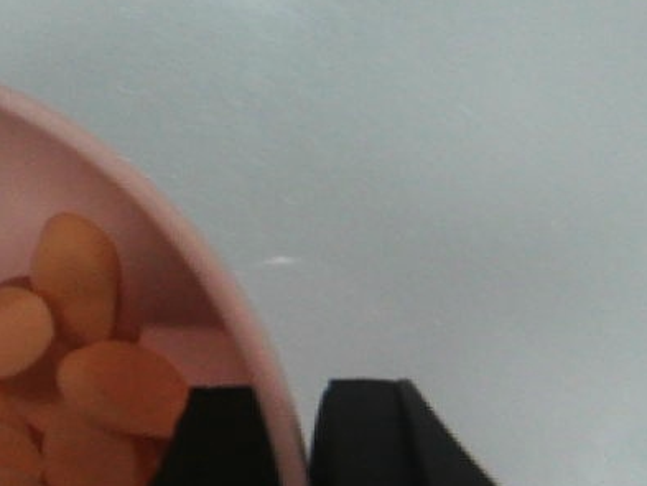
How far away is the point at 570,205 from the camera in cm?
23.0

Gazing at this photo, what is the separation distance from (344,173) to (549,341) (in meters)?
0.074

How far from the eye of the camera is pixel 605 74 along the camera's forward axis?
23.3 centimetres

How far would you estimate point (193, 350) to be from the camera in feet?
0.493

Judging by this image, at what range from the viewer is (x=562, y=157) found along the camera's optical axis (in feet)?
0.762

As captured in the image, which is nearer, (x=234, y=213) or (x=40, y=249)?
(x=40, y=249)

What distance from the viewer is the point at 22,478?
0.519 ft

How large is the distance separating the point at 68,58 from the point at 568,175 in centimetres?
16.3

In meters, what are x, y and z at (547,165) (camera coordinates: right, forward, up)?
(0.063, 0.232, 0.022)

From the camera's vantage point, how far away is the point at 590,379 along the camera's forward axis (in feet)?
0.734

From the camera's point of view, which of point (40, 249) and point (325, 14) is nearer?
point (40, 249)

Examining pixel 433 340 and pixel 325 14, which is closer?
pixel 433 340

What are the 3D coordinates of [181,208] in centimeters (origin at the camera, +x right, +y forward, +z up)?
(-4.4, 25.1, 1.1)

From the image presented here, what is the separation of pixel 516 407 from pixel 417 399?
123mm

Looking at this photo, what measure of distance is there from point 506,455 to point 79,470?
119mm

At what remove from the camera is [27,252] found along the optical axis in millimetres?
156

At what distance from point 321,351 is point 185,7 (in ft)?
0.391

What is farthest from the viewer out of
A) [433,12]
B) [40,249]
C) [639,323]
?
[433,12]

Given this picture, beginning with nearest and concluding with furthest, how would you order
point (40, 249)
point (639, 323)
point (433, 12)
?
1. point (40, 249)
2. point (639, 323)
3. point (433, 12)

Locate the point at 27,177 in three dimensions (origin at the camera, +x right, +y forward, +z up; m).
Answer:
(-0.054, 0.145, 0.012)

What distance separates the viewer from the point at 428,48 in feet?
0.798

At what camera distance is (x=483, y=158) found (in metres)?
0.235

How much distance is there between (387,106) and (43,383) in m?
0.131
